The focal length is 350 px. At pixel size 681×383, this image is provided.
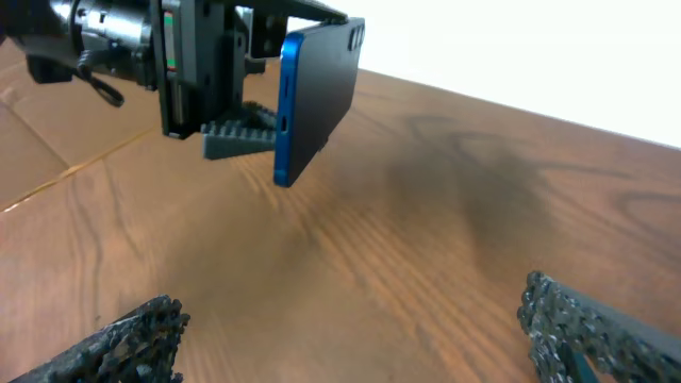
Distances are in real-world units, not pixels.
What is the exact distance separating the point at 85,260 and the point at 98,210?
12.4 centimetres

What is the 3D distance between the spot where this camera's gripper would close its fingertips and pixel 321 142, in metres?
0.142

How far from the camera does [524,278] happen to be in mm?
311

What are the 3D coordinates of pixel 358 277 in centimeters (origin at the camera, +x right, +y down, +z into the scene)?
(2.1, 9.1, 35.9)

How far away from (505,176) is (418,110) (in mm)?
201

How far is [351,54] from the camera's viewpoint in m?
0.234

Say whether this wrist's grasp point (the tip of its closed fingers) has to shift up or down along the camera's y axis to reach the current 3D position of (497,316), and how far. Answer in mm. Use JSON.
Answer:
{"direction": "down", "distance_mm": 73}

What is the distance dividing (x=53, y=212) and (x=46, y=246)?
103mm

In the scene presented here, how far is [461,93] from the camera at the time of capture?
562 millimetres

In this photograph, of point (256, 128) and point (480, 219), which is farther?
point (480, 219)

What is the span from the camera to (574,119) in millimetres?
440

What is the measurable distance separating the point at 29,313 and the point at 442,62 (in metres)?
0.689

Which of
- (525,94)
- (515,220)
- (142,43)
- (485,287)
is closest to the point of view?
(142,43)

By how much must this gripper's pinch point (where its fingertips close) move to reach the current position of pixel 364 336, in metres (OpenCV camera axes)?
(0.025, 0.098, 0.216)

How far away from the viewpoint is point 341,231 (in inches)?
16.20

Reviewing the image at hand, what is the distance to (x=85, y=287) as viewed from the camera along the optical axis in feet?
1.491

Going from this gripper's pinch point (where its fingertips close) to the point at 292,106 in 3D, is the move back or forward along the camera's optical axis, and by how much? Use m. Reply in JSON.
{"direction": "forward", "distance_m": 0.056}

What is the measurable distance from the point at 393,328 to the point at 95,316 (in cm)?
36.0

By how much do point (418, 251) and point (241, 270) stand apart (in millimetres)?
206

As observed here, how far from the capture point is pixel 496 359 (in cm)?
27.0

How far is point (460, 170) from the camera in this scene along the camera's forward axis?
17.07 inches

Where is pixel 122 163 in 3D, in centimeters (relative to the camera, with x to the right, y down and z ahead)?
(-43.8, -5.4, 69.9)

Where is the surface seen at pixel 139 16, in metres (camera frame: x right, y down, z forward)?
(-0.111, -0.097, 0.192)

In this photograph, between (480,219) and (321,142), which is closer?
(321,142)

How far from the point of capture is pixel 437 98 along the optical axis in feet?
1.874

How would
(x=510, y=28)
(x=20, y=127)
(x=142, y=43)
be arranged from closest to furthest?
1. (x=142, y=43)
2. (x=510, y=28)
3. (x=20, y=127)
